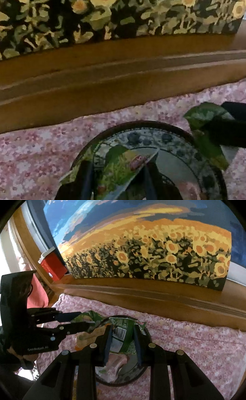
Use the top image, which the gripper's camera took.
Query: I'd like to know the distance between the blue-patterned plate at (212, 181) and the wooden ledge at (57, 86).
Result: 19.7 cm.
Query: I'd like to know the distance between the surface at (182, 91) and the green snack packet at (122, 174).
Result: 17.8 cm.
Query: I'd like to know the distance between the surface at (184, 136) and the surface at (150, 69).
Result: 8.9 cm.
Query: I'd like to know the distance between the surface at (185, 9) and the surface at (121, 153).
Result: 18.3 cm.
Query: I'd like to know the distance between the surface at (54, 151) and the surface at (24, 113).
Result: 5.2 cm.
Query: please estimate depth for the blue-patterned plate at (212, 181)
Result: 20.9 cm.
